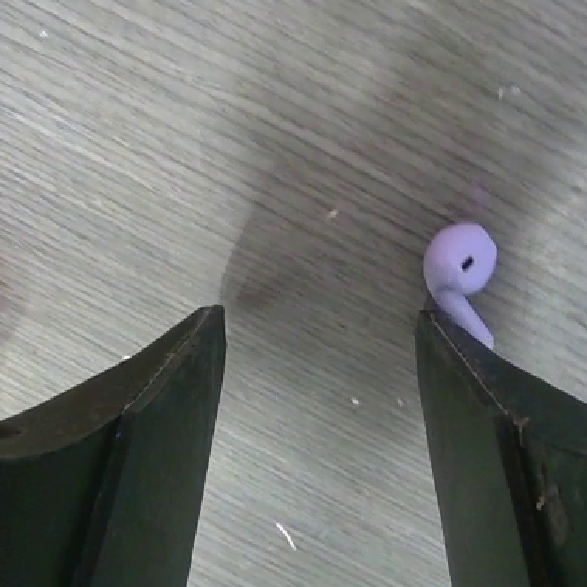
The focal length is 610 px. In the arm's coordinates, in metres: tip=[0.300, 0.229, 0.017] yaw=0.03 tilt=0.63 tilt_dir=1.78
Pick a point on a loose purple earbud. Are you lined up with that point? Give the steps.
Loose purple earbud: at (463, 270)
Going straight down, the gripper lands at: (321, 314)
Offset right in the picture ≈ 0.034 m
Offset up in the picture ≈ 0.014 m
Picture right, in the arm's axes = (cos(yaw), sin(yaw)) = (cos(0.03), sin(0.03)) = (1.000, 0.030)
Picture up, in the arm's axes = (-sin(yaw), cos(yaw)) = (-0.030, 1.000)
Move = offset right * picture right + offset up * picture up = 0.034 * (1.000, 0.030) + 0.014 * (-0.030, 1.000) = (0.034, 0.015) m
Target = tip + move = (0.300, 0.229) + (0.034, 0.015) = (0.334, 0.244) m
Distance to move = sqrt(0.034^2 + 0.015^2) = 0.037 m
Lined up (within 0.02 m)? 0.037 >= 0.02, so no
